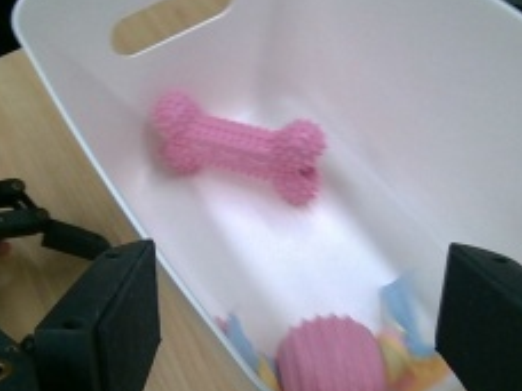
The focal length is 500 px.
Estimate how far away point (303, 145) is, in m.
0.296
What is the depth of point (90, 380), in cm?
6.9
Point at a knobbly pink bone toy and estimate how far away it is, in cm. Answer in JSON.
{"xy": [214, 140], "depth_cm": 31.8}
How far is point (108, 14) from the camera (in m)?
0.271
